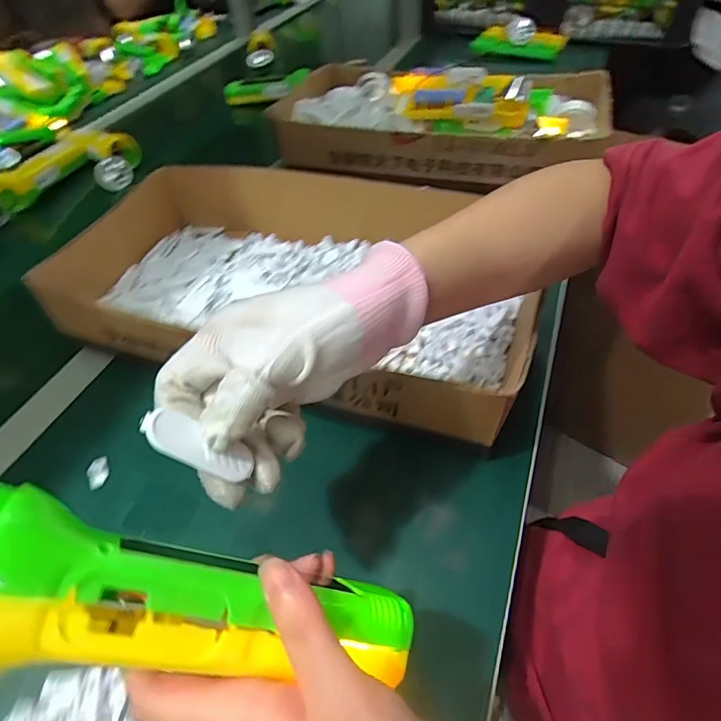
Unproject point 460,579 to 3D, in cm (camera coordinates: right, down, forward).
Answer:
(6.6, 14.4, 30.6)

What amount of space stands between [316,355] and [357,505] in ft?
0.602

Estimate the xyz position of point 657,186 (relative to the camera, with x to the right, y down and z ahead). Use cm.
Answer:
(16.4, -9.6, 25.6)

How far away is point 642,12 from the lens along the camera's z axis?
38.71 inches

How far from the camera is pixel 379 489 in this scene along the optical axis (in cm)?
35.2

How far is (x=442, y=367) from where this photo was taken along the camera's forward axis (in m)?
0.383

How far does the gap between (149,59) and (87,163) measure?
0.513 m

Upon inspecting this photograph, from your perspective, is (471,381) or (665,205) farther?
(471,381)

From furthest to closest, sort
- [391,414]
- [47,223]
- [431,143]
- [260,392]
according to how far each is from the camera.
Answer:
[47,223] → [431,143] → [391,414] → [260,392]

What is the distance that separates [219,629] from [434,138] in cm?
54.5

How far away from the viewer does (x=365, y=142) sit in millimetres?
587

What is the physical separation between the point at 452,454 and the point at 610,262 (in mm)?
178

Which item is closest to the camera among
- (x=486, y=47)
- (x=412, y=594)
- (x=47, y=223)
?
(x=412, y=594)

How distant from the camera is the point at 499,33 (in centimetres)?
100.1

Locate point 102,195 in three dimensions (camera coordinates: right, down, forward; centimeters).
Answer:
(-42.6, -27.1, 76.5)

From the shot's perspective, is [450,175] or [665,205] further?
[450,175]

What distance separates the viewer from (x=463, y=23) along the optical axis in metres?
1.093

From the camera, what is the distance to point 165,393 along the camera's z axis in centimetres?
20.6

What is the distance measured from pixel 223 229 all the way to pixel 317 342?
15.74 inches

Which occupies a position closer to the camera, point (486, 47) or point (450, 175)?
point (450, 175)

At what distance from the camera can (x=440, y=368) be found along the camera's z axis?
1.257 feet

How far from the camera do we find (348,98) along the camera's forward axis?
0.684 meters

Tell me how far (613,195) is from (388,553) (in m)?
0.268
